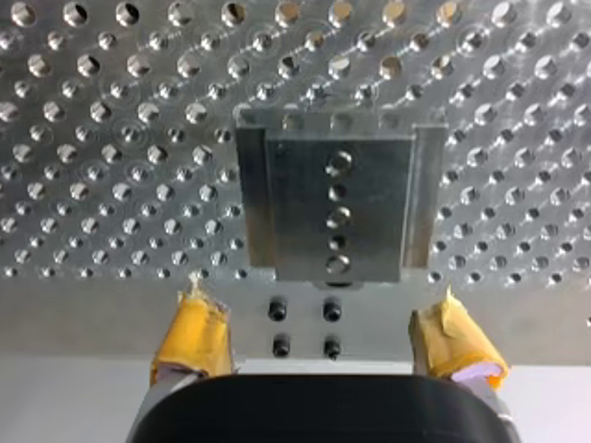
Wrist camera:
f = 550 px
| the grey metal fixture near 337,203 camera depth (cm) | 12.8 |
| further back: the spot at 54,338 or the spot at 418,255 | spot at 54,338 |
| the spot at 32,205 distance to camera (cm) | 27.4 |
